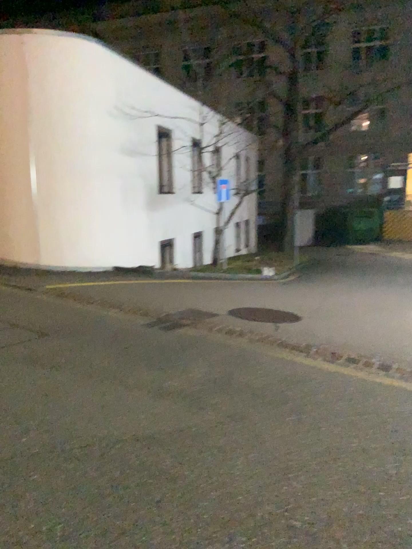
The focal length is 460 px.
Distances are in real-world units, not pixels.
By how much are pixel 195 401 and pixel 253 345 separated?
1477 mm

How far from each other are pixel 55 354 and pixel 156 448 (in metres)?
1.93

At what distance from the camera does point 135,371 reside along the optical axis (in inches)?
158

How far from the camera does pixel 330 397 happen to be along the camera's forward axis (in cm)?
361

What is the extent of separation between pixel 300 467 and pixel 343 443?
1.40ft

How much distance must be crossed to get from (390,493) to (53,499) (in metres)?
1.76

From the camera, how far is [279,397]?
11.8 feet

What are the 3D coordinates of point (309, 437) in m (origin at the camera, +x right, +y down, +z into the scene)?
(0.67, 1.10, 2.97)

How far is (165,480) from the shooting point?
2.47m

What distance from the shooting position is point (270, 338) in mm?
4992

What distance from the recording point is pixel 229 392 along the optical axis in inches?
144

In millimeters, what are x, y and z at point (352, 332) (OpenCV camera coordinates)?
(1595, 695, 4969)

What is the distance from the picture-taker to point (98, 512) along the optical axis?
221 cm

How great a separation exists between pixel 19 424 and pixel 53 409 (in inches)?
10.7

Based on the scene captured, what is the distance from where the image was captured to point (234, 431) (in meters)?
3.03

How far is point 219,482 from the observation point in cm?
247

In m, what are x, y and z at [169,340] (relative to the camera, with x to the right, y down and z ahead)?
(-0.38, 0.77, 4.88)
